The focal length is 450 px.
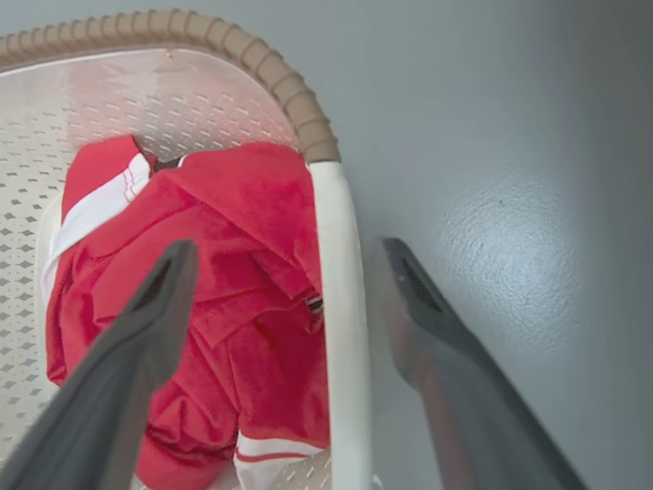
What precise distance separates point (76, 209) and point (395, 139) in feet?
0.601

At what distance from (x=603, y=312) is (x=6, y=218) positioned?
339mm

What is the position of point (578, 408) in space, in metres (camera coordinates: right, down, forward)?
(0.125, 0.081, 0.241)

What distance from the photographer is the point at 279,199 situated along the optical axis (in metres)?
0.193

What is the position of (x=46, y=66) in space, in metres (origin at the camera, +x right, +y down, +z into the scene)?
(-0.113, -0.072, 0.162)

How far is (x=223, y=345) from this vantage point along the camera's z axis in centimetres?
20.6

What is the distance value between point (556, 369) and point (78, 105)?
0.269m

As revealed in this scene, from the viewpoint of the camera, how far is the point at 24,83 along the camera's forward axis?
17.3cm

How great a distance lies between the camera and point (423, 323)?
0.280 feet

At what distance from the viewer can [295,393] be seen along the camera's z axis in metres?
0.217

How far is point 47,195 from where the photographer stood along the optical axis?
26.4cm

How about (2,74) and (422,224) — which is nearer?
(2,74)

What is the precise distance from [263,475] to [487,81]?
9.25 inches

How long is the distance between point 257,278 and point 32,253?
0.174 m

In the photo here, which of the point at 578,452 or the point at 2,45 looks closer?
the point at 2,45

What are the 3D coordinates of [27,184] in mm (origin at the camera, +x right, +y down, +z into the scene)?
(-183, -37, 249)

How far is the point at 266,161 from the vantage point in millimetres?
196

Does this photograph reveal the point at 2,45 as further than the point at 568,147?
No

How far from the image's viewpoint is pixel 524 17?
24.3cm

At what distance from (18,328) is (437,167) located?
278 mm

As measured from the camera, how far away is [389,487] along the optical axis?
24.8cm
